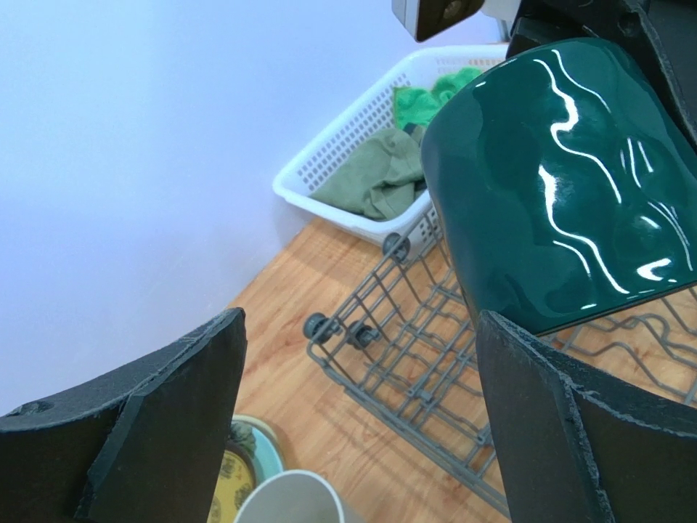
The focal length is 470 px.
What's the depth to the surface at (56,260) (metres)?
Around 0.547m.
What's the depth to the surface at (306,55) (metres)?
Around 0.664m.
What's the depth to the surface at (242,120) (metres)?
Around 0.636m.
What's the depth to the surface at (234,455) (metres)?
Around 0.487m.
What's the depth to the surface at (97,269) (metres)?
Around 0.579m.
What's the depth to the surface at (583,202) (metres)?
Around 0.135m.
